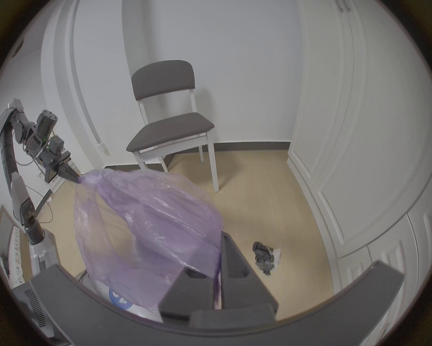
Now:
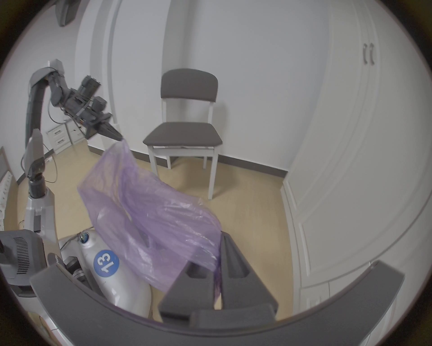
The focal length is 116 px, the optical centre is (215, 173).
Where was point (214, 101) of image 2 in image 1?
[193, 87]
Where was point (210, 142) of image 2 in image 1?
[200, 129]
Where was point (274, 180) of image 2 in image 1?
[278, 154]
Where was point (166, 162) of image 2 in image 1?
[161, 166]
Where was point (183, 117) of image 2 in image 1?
[166, 114]
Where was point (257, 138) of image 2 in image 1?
[249, 115]
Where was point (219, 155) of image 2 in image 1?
[215, 144]
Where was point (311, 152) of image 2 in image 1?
[311, 114]
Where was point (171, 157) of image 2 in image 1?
[165, 159]
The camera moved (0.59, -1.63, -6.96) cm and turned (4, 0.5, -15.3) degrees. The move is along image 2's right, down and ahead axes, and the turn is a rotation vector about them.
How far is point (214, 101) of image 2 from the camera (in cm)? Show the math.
Same point in image 1: (193, 87)
Lens distortion: too large to triangulate
Depth ≈ 73.6 cm
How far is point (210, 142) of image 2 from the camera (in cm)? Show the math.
Same point in image 1: (200, 129)
Lens distortion: small
With the camera's turn undone = (200, 129) rotated by (-4, -0.5, 15.3) degrees = (210, 135)
Disparity in y = 135 - 142 = -7 px, too small to triangulate
Depth ≈ 54.0 cm
